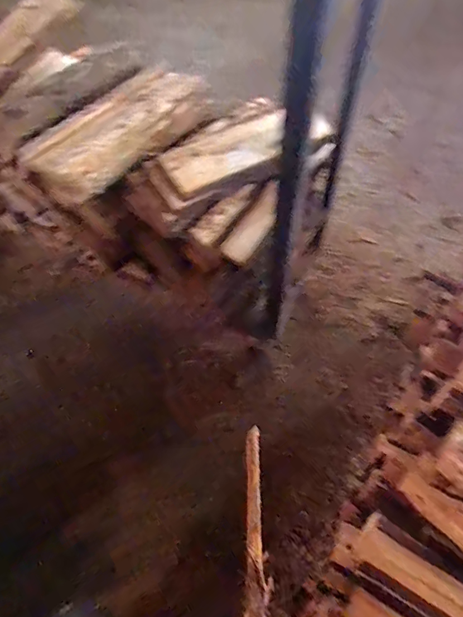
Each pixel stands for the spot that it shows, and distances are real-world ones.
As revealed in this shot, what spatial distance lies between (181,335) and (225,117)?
61.9cm

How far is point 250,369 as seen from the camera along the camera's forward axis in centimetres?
138.7

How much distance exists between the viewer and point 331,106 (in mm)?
969

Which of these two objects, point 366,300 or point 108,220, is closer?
point 108,220

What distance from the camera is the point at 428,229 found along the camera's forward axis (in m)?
1.741

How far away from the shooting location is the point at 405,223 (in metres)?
1.760

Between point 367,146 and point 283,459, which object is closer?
point 283,459

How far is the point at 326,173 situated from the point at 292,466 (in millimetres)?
930

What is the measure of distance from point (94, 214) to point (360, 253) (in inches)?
43.41

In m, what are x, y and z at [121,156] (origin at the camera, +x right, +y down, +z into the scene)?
(-0.278, -0.385, 1.029)

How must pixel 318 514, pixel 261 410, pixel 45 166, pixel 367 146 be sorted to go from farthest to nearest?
pixel 367 146 > pixel 261 410 > pixel 318 514 > pixel 45 166

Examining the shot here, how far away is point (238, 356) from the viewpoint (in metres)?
1.321

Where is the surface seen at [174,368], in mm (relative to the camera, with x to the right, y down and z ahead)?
(-168, 177, 1210)

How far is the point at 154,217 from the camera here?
102.7 centimetres

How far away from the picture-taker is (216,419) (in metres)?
1.382

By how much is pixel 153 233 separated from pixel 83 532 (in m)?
0.710

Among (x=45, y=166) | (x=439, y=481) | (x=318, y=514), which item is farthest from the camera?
(x=318, y=514)

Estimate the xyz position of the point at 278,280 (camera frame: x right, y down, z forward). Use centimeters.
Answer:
(13.1, -7.9, 114.0)

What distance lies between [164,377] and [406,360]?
31.23 inches

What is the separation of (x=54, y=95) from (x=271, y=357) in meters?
1.036

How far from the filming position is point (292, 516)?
126.9cm

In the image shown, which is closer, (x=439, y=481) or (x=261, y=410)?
(x=439, y=481)

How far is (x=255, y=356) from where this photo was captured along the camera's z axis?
135.6cm
